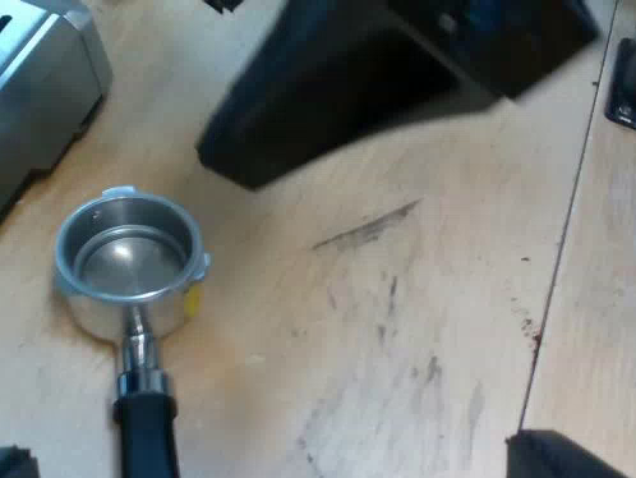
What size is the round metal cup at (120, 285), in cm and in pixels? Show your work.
Physical size ~ 6.5 cm
Edges: (104, 337), (151, 194)
Size in pixels = sqrt((151 - 104)**2 + (337 - 194)**2) = 151 px
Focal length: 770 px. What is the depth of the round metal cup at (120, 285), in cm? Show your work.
Depth = focal length * physical size / size in pixels = 770 * 6.5 / 151 = 33.1 cm
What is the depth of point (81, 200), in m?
0.377
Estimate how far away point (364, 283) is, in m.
0.374
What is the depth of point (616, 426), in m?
0.352
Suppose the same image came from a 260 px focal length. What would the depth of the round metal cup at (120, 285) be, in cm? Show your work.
Depth = focal length * physical size / size in pixels = 260 * 6.5 / 151 = 11.2 cm
